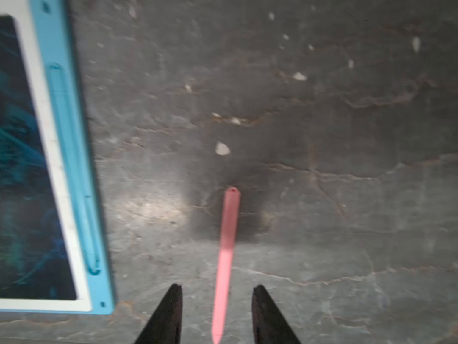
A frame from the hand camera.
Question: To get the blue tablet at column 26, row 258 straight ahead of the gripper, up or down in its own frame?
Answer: down

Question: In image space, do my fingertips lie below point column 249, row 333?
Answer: no

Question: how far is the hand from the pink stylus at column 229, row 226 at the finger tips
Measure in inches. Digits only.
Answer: 1.7

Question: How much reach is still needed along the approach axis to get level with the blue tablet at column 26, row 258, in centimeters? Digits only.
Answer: 3.9

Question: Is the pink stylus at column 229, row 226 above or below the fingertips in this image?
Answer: above

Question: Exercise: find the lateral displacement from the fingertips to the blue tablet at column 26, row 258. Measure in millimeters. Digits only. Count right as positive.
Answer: -139

